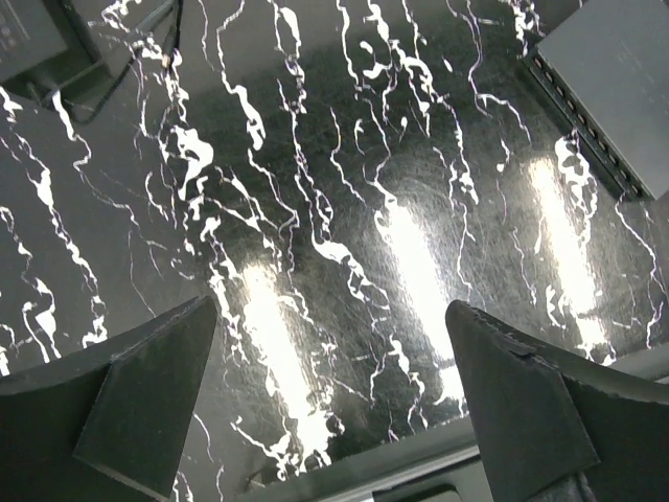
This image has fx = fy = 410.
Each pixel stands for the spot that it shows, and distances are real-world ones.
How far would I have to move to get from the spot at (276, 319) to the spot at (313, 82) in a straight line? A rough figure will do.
20cm
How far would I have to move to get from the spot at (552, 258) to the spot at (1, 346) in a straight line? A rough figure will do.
47cm
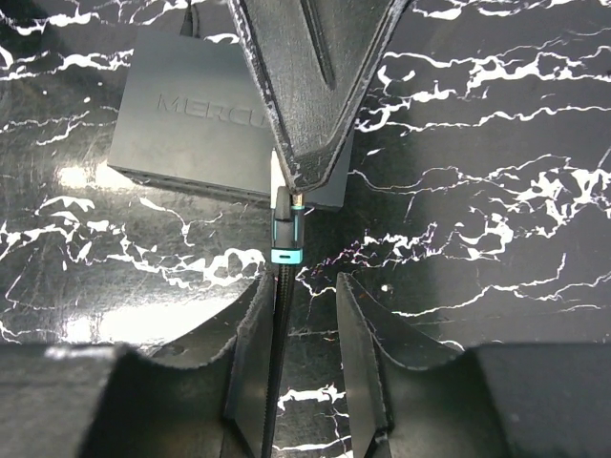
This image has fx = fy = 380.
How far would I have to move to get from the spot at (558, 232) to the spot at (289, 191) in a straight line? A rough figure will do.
25cm
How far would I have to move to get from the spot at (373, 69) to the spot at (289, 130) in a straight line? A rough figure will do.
3cm
